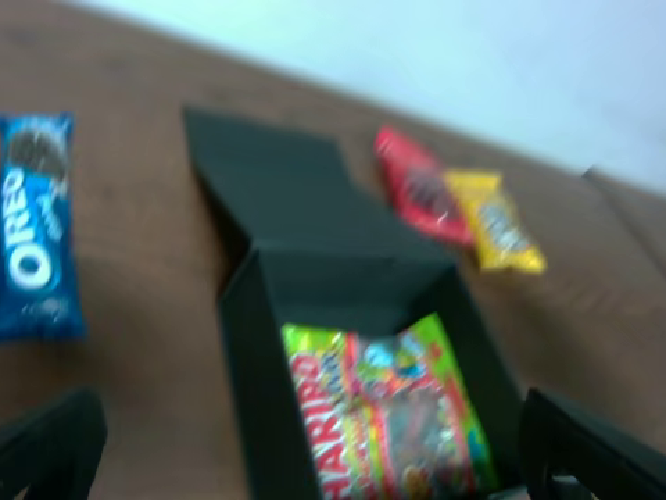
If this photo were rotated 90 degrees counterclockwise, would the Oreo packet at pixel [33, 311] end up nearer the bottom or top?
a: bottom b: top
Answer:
a
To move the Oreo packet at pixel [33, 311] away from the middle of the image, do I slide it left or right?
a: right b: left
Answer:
b
